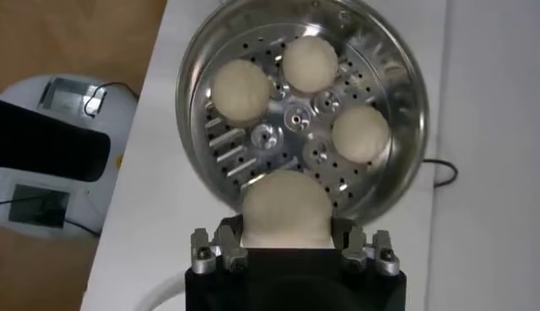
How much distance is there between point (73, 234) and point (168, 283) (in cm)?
69.7

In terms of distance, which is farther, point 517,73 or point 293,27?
point 517,73

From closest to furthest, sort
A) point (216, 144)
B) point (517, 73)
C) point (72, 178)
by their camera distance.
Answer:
point (216, 144) → point (517, 73) → point (72, 178)

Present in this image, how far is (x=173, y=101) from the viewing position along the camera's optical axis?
0.519 meters

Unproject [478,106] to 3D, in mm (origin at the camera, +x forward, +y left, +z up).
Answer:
(575, -427, 107)

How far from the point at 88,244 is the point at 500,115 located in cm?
144.0

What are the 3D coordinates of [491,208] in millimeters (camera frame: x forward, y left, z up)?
(535, -421, -95)

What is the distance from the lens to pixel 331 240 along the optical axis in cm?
22.4

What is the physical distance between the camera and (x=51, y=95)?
3.338ft

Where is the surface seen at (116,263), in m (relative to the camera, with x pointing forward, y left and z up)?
(0.461, 0.260, -0.173)

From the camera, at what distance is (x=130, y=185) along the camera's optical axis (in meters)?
0.484

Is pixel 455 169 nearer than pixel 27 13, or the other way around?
pixel 455 169

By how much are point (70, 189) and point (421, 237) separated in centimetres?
105.4

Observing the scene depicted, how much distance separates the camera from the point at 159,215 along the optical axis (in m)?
0.483

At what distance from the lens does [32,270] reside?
1111 millimetres

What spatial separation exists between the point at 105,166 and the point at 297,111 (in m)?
0.852

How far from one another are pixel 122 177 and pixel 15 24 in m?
1.342

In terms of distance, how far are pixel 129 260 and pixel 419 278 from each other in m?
0.525

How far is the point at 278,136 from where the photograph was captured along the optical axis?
0.375 meters

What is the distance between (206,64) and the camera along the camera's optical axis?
0.367 metres

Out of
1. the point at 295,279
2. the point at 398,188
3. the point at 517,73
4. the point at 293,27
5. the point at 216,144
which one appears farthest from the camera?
the point at 517,73

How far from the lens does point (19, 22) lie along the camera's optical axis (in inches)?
49.60

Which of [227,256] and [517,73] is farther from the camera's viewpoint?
[517,73]
